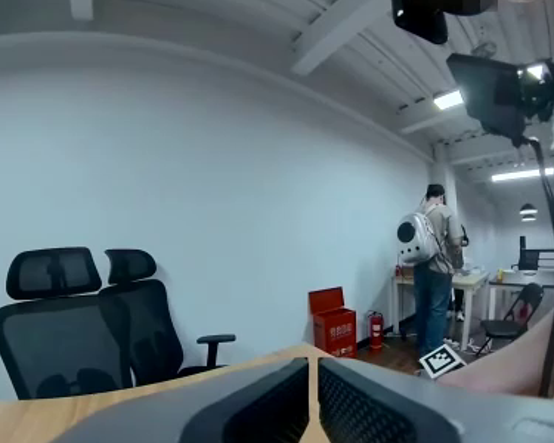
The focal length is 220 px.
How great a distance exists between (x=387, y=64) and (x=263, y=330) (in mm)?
2469

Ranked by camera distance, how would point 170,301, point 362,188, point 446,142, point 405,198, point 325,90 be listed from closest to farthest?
point 170,301 < point 325,90 < point 362,188 < point 405,198 < point 446,142

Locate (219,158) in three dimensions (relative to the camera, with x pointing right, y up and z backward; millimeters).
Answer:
(-364, 395, -1418)

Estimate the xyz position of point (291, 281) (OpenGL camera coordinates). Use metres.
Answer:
(0.099, -0.431, -1.576)

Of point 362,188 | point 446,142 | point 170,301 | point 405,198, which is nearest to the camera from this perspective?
point 170,301

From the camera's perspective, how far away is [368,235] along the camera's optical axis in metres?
2.045

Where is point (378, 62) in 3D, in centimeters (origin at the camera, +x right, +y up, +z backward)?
(85.2, 148.1, -171.1)

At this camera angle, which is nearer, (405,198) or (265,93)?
(265,93)

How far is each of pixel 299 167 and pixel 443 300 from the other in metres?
1.573

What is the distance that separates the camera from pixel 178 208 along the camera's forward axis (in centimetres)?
126.8

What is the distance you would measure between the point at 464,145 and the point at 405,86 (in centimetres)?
180.4

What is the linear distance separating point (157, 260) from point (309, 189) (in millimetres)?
1157

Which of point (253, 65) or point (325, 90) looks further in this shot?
point (325, 90)

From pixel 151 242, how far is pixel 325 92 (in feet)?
5.721

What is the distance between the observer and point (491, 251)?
3.441m

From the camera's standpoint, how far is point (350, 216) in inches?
76.45

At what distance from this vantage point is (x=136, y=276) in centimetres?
101.4

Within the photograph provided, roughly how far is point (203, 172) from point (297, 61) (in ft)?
3.562

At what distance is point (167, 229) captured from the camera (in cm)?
122.8

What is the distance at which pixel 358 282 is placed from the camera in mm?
1916

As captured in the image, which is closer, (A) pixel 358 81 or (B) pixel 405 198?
(A) pixel 358 81

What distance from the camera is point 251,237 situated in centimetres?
147.0

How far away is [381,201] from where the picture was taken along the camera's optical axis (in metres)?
2.200
